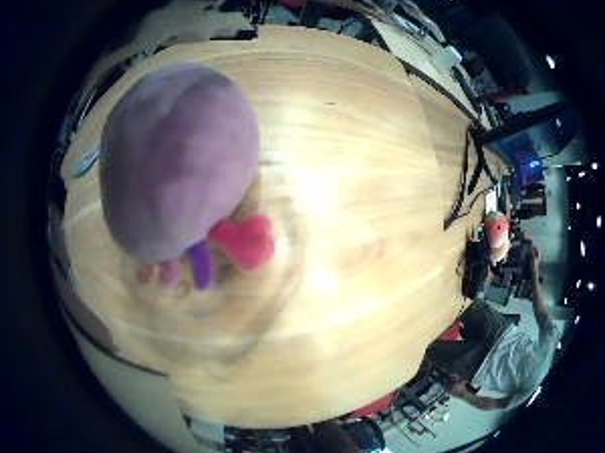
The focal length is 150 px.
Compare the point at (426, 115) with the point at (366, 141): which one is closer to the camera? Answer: the point at (366, 141)
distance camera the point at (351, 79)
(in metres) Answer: 0.134 metres
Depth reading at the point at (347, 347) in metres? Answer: 0.160 metres
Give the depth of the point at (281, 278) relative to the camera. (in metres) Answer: 0.138 metres
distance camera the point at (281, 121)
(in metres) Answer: 0.126 metres
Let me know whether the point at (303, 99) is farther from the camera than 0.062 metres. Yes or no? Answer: yes
